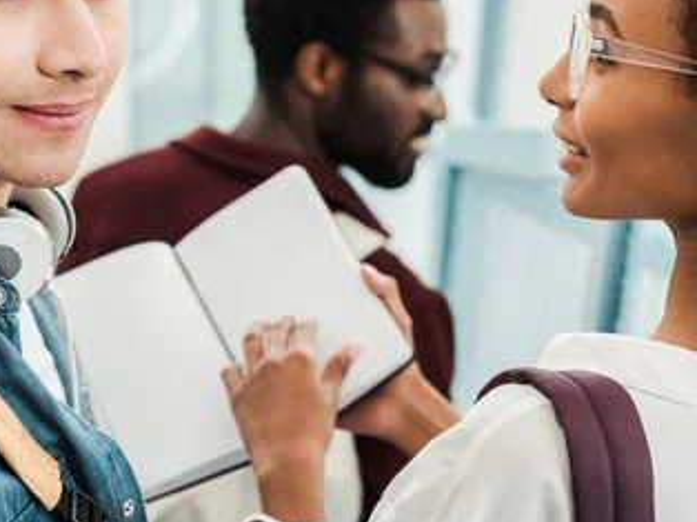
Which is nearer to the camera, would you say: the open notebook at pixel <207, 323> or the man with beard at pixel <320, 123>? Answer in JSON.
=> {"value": "open notebook"}
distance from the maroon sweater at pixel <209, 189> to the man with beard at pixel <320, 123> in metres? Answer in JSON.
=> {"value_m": 0.23}
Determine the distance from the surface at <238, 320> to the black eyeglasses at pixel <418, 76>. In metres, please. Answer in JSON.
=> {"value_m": 0.56}
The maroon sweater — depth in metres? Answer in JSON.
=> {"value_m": 1.86}
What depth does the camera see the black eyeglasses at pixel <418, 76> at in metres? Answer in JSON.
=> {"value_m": 2.07}
